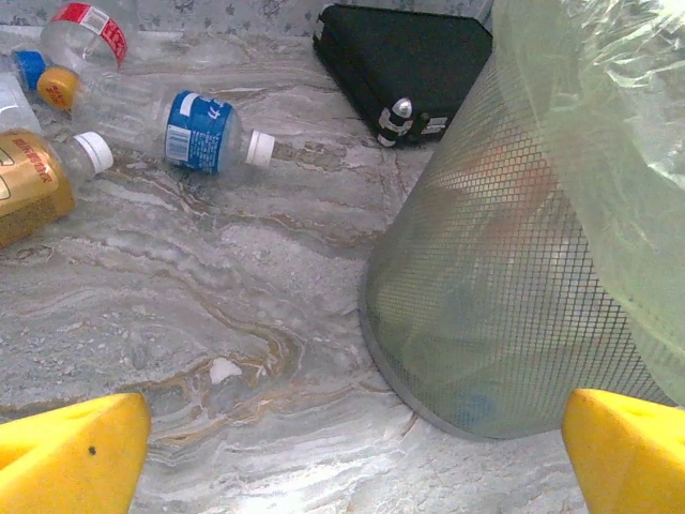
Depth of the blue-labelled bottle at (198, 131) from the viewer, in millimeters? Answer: 345 mm
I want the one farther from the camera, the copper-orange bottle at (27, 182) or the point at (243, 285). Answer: the point at (243, 285)
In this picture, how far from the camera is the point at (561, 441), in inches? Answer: 14.3 in
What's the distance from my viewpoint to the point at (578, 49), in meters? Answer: 0.133 m
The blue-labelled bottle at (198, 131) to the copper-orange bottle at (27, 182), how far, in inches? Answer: 5.0 in
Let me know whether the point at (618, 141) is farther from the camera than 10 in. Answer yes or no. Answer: no
